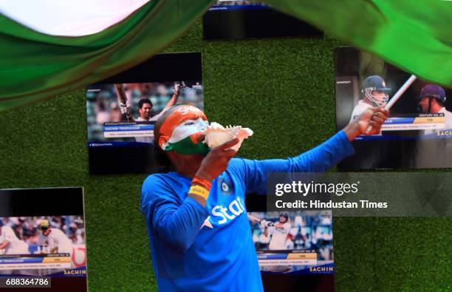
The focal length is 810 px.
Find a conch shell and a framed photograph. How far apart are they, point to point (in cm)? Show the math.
Conch shell: at (225, 134), depth ≈ 279.1 cm
Framed photograph: at (138, 110), depth ≈ 354.6 cm
Gap across the image ≈ 40.0 cm
Depth gap = 354.6 − 279.1 = 75.5 cm
Straight-line distance = √(gap across the image² + depth gap²) = √(40.0² + 75.5²) = 85.4 cm
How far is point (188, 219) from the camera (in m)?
2.664
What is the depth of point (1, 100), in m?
3.054
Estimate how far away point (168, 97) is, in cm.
351.4
